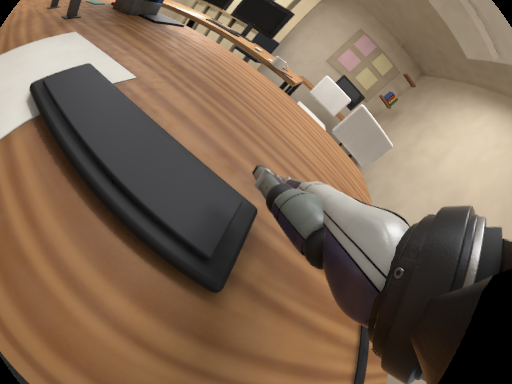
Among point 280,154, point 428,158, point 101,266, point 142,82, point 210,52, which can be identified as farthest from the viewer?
point 428,158

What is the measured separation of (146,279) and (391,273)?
6.45 inches

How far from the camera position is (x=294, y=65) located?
333.3 centimetres

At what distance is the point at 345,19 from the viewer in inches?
90.36

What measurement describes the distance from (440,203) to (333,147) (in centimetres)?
150.3

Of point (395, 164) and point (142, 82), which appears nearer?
point (142, 82)

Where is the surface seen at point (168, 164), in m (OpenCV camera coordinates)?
(-0.087, -0.027, 0.168)

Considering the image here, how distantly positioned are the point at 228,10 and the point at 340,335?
499.4 centimetres

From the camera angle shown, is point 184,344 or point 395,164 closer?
point 184,344

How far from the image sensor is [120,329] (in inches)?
3.34

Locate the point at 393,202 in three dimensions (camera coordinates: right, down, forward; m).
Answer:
(1.620, 0.124, 1.737)

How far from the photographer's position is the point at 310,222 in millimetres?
83

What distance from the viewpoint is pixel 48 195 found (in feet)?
0.294

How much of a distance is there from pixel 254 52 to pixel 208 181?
166.1cm

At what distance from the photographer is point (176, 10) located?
3.660 feet

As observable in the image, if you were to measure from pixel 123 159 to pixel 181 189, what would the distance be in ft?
0.212

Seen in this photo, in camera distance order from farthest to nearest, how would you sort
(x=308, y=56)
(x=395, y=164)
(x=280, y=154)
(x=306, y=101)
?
(x=306, y=101) > (x=308, y=56) > (x=395, y=164) > (x=280, y=154)

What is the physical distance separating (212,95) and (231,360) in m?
0.445

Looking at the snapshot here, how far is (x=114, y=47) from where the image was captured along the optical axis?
24.2 cm

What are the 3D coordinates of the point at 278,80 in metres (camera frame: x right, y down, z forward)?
(0.516, -2.556, 3.652)

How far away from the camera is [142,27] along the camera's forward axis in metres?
0.383

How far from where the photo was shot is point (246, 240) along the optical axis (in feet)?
0.695
